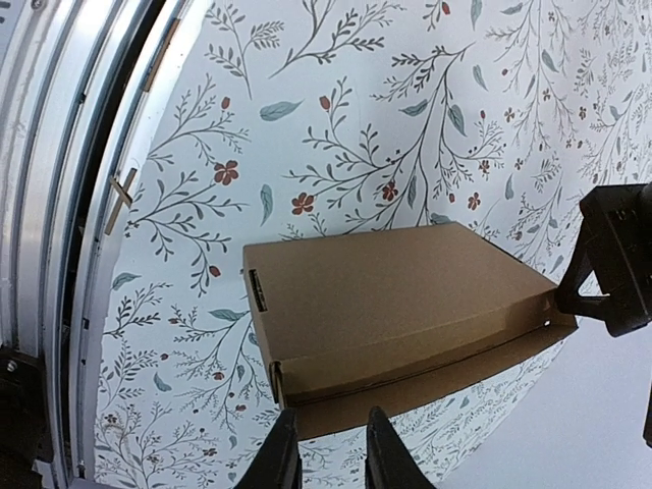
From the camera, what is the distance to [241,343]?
30.3 centimetres

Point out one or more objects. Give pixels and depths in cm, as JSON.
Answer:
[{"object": "rail", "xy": [61, 204], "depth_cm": 20.4}]

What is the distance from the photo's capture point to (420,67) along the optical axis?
24.5 centimetres

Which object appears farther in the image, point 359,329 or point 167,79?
point 167,79

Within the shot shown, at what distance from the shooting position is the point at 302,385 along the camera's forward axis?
0.510ft

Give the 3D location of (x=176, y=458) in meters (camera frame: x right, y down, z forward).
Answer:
(-0.190, 0.272, 0.352)

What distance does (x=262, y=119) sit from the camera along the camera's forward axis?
0.750 ft

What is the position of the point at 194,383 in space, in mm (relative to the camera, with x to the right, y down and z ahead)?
(-132, 139, 307)

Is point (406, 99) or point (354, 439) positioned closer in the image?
point (406, 99)

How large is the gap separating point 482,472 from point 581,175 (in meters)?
0.612

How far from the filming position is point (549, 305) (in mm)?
205

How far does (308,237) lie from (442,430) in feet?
1.455

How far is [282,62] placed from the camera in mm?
215

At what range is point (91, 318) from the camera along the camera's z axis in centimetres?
26.3

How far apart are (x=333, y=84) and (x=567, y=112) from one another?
0.280 meters

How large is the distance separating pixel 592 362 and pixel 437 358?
1.759 ft

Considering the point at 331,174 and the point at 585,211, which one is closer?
the point at 585,211

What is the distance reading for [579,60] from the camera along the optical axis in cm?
28.5
